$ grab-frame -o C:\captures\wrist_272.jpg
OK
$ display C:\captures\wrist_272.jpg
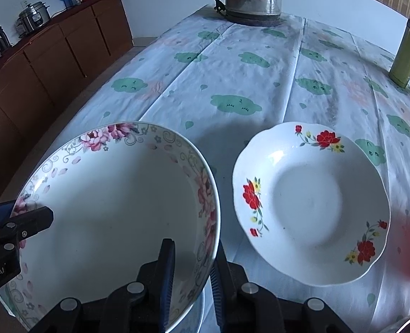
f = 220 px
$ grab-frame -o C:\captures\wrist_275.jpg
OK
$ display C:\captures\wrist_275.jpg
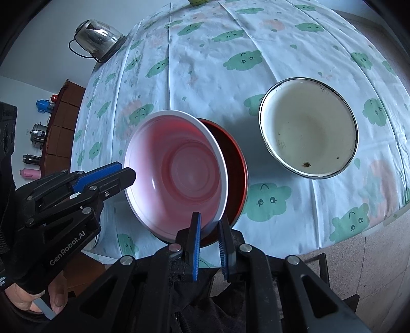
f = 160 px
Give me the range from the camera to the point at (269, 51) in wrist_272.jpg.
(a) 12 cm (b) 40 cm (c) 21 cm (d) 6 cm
b
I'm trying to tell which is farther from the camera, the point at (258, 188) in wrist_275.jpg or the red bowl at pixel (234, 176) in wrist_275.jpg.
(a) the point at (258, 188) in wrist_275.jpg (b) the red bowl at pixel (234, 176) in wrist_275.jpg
a
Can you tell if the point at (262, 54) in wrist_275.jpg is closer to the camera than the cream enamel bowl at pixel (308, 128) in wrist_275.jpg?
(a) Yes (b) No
b
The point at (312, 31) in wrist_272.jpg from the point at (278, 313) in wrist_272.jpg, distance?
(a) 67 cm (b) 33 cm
a
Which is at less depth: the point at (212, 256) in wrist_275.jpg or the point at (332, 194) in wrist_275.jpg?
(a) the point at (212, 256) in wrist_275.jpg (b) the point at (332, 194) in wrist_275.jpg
b
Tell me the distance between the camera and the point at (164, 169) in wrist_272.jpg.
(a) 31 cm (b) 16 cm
b
